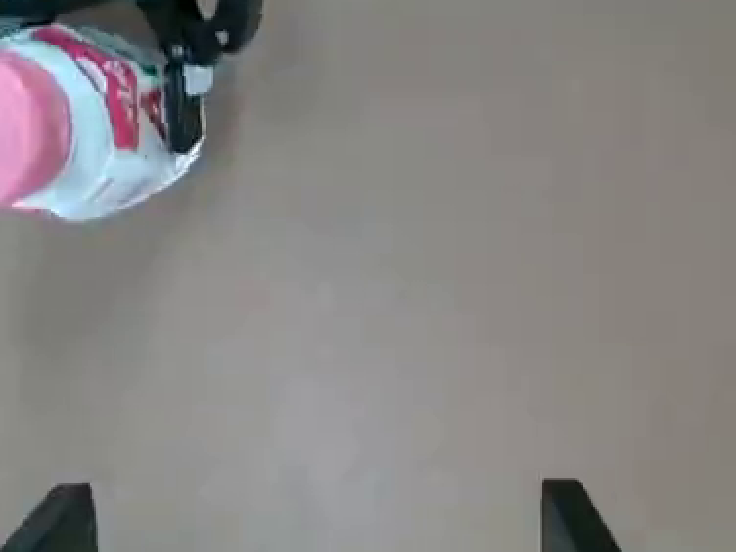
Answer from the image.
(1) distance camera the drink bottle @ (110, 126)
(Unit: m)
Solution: 0.245 m
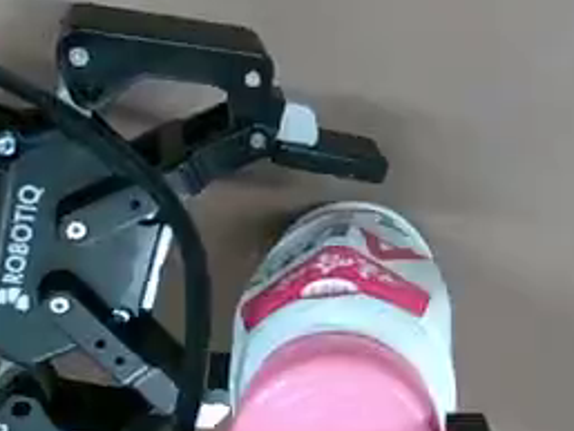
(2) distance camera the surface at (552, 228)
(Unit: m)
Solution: 0.345 m
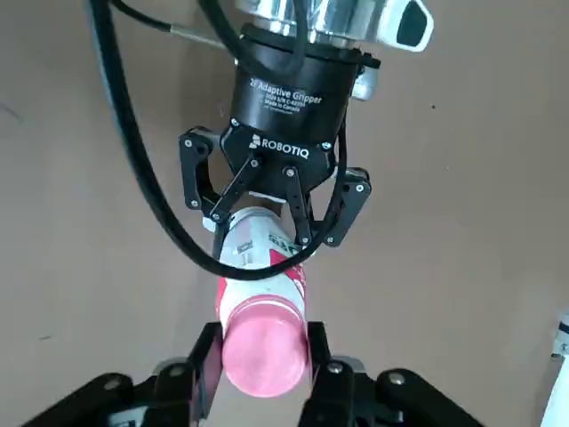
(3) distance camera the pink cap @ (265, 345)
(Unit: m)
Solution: 0.137 m
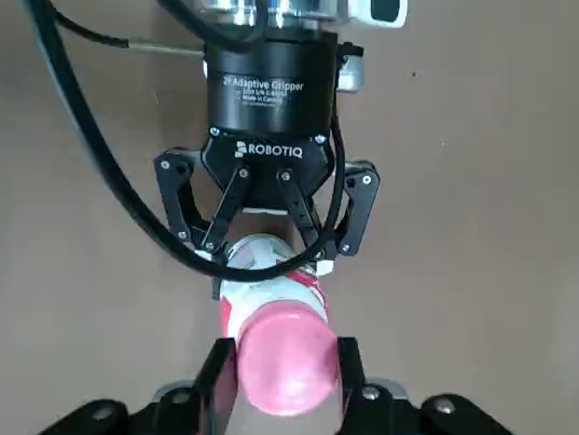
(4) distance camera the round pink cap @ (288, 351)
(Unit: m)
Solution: 0.162 m
